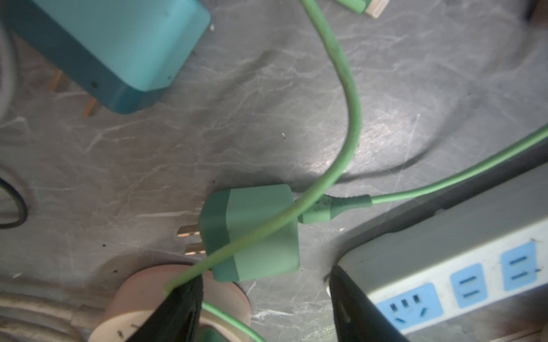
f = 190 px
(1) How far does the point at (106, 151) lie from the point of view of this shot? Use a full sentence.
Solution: The distance from the camera to the point at (106, 151) is 0.098 m.
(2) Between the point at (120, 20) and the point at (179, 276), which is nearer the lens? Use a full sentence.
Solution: Of the point at (179, 276) and the point at (120, 20), nearest the camera position is the point at (120, 20).
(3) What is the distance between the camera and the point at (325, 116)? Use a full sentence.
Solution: In this image, the depth of the point at (325, 116) is roughly 0.094 m.
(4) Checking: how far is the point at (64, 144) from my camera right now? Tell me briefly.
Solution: The depth of the point at (64, 144) is 0.096 m.
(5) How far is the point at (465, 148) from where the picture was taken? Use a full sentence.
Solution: In camera coordinates, the point at (465, 148) has a depth of 0.102 m.
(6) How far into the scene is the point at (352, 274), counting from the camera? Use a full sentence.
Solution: The z-distance from the camera to the point at (352, 274) is 0.116 m.
